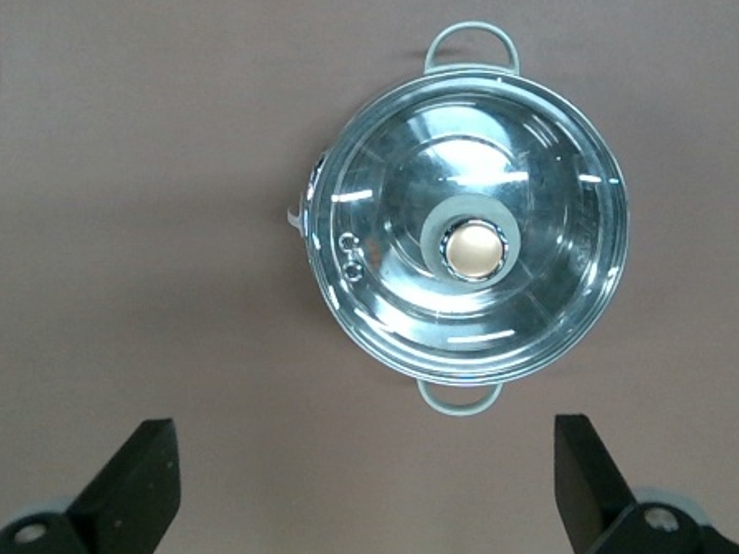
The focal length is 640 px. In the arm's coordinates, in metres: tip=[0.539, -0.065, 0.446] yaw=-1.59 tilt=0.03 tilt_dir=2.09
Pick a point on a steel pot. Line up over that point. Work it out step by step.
Steel pot: pixel (462, 215)
Going straight down, the gripper lands at: (403, 201)
Gap right in the picture ≈ 0.043 m
Gap up in the picture ≈ 0.009 m (measured in the arm's xy plane; from this camera angle, the point appears below the landing spot)
Picture right, in the arm's axes = (cos(yaw), sin(yaw)) = (cos(-1.59), sin(-1.59)) = (-0.019, -1.000)
Picture up, in the arm's axes = (-sin(yaw), cos(yaw)) = (1.000, -0.019)
Move = gap right × picture right + gap up × picture up = 0.043 × (-0.019, -1.000) + 0.009 × (1.000, -0.019) = (0.008, -0.043) m
Target = tip + move = (0.539, -0.065) + (0.008, -0.043) = (0.547, -0.108) m
Distance to move = √(0.008² + (-0.043)²) = 0.044 m
Lined up before moving (within 0.02 m)? 0.044 ≥ 0.02, so no
